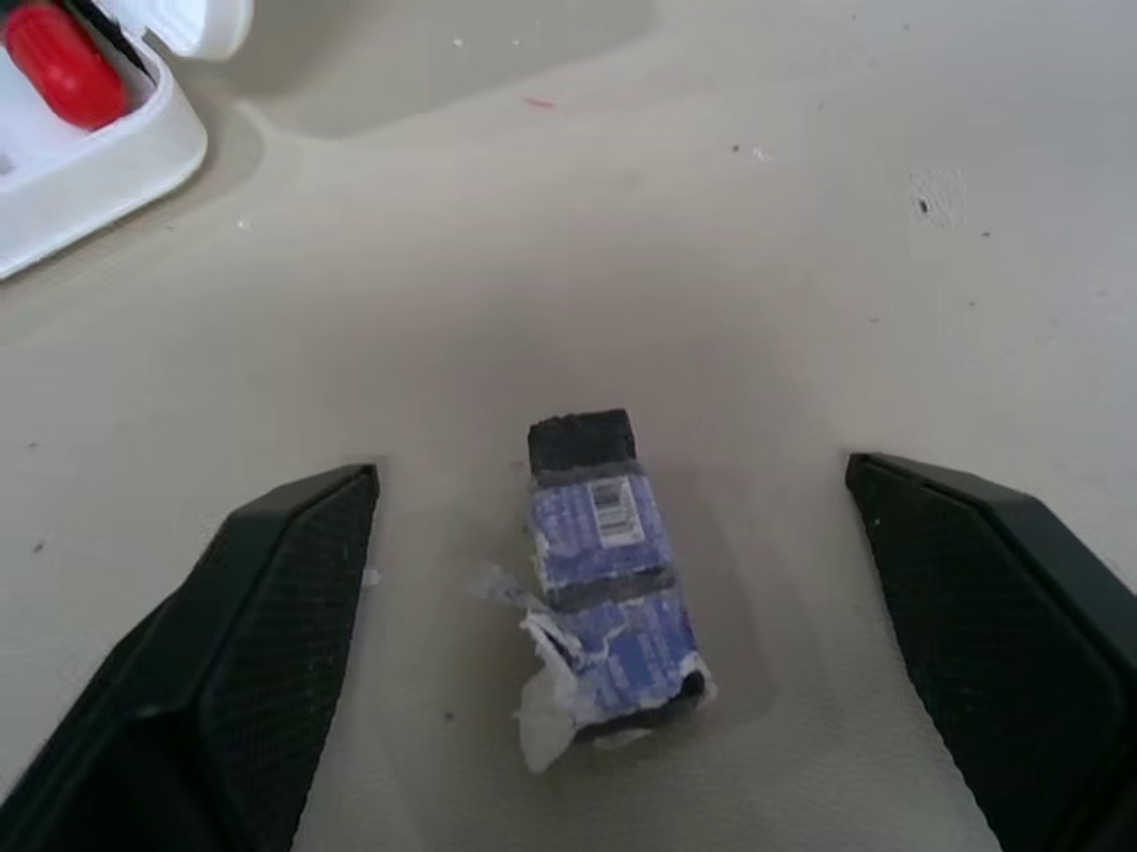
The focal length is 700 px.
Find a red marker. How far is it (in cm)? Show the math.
Pixel: (48, 45)
Edge pixels: (36, 88), (93, 42)
Span in the image = √((93 - 36)² + (88 - 42)²) = 73 px
Actual span ≈ 1.4 cm
Distance from the camera = focal length · actual span / span in the image = 700 · 1.4 / 73 = 13.4 cm
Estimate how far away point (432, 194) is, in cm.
13.5
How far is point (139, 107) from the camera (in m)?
0.137
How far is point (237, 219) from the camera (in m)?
0.132
